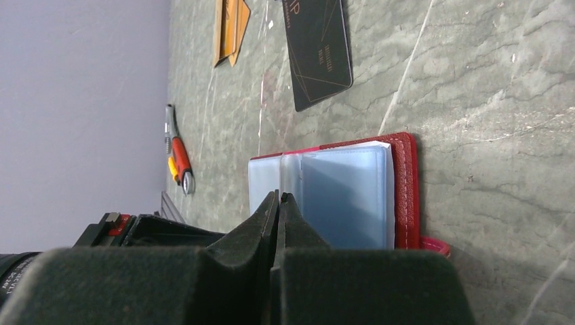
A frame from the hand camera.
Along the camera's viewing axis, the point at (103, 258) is 3.2 cm out.
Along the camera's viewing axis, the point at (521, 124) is 8.6 cm out.
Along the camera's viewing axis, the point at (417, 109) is 11.7 cm out.
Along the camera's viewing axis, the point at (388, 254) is 3.3 cm out.
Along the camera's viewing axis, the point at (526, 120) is 8.5 cm out.
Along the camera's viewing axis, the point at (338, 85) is 15.6 cm out.
